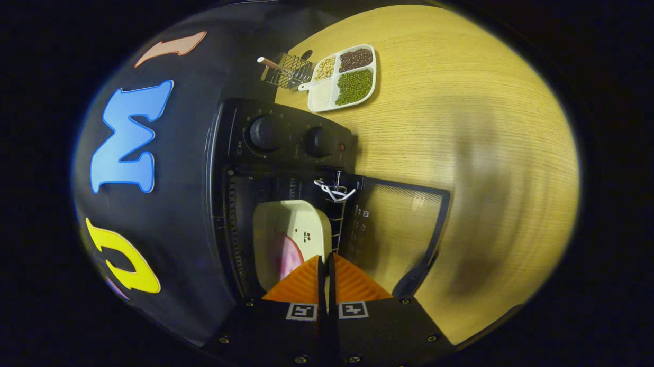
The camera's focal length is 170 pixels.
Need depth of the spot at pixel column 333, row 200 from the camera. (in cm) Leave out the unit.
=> 19.0
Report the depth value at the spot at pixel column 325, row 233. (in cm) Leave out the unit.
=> 13.3
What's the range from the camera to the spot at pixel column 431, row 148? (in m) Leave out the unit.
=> 0.165
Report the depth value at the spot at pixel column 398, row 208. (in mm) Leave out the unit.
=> 185
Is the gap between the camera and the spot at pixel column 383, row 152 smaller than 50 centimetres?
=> Yes
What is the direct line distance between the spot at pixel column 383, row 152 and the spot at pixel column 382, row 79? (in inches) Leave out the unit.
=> 5.1
